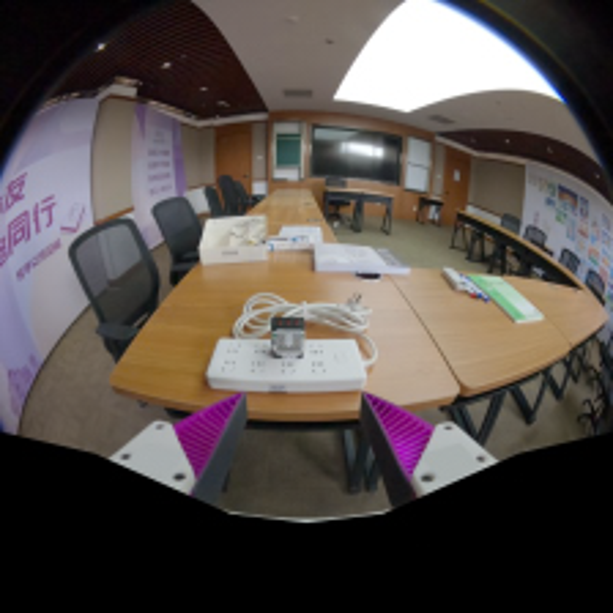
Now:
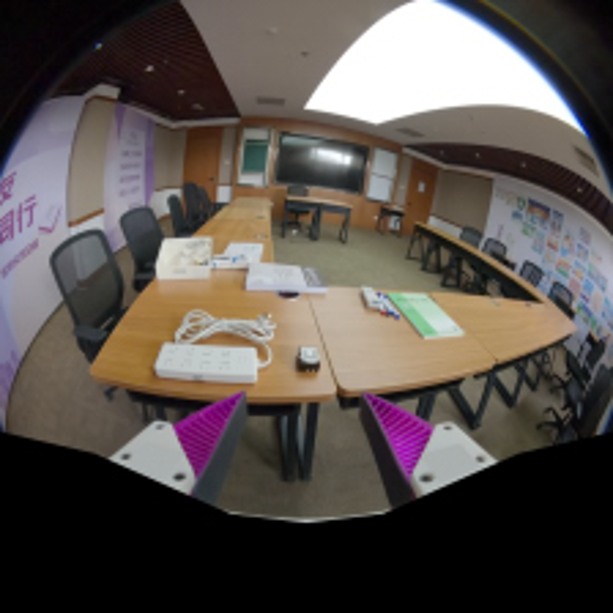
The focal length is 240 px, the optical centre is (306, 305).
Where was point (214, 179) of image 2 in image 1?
[248, 175]
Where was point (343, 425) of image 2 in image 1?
hidden
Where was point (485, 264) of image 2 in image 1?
[529, 250]
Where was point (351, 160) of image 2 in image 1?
[385, 150]
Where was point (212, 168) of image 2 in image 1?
[244, 164]
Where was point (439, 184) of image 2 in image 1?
[473, 173]
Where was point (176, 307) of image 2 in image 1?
[230, 293]
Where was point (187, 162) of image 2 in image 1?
[218, 160]
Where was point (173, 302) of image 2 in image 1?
[226, 288]
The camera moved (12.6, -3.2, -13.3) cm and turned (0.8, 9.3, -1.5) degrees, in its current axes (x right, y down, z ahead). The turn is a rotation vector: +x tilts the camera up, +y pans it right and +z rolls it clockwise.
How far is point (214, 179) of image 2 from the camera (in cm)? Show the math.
Match in image 1: (248, 175)
Lens distortion: too large to triangulate
Depth: about 497.0 cm
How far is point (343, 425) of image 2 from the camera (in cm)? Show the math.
Match in image 1: hidden, so can't triangulate
Depth: about 119.2 cm
